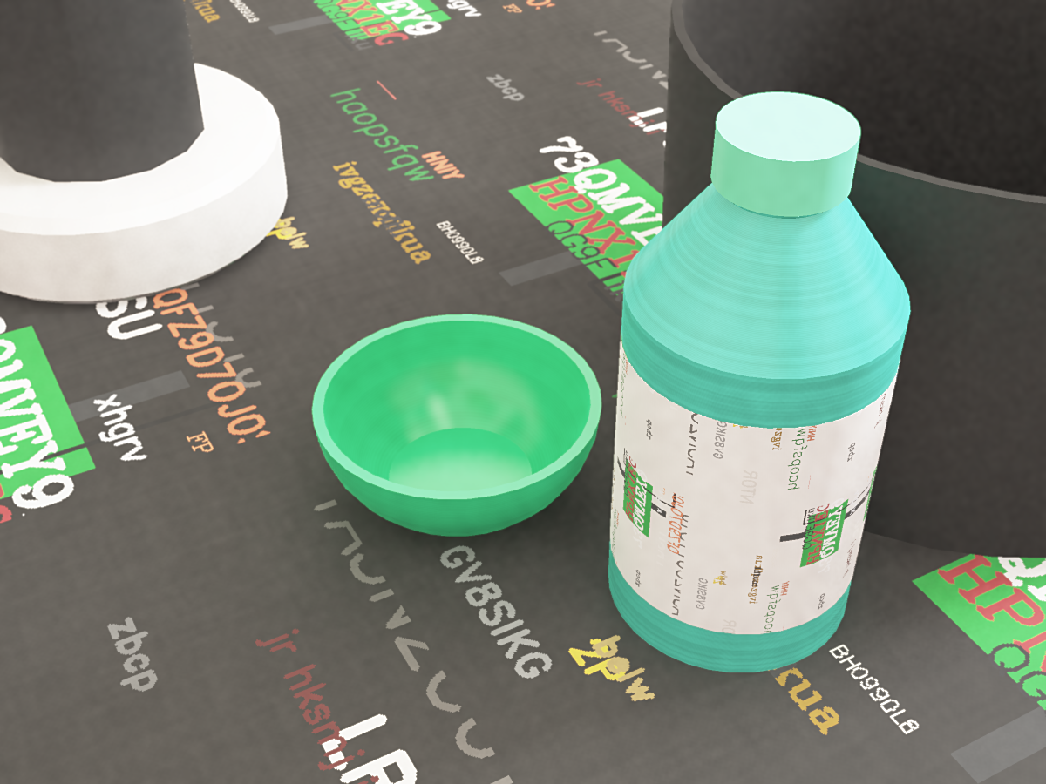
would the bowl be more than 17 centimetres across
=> no
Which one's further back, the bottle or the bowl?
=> the bowl
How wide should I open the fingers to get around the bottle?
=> approx. 6.2 centimetres
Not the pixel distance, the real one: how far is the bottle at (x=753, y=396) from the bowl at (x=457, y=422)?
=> approx. 14.4 centimetres
